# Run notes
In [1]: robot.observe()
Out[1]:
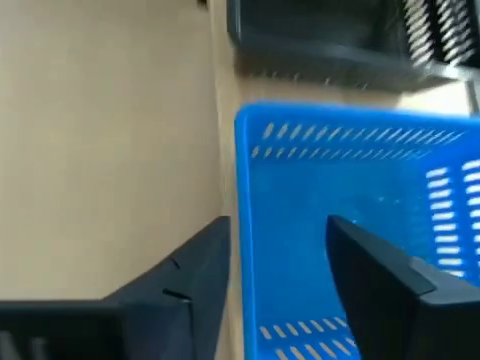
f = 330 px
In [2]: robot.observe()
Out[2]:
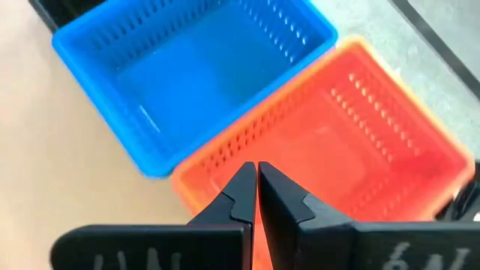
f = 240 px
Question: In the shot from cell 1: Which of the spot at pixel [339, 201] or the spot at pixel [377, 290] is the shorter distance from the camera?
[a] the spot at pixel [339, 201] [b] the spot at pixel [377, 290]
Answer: b

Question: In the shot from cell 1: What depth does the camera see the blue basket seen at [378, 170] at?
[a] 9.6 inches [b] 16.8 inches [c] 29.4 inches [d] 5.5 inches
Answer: a

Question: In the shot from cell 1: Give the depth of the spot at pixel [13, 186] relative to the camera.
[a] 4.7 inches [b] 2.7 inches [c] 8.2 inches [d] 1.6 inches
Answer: c

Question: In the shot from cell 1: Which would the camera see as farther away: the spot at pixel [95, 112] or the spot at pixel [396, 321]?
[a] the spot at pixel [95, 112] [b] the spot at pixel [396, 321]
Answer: a

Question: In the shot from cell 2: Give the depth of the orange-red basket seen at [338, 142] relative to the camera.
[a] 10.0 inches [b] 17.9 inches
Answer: a

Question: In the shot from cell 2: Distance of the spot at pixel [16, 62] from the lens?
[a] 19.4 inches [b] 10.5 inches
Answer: b

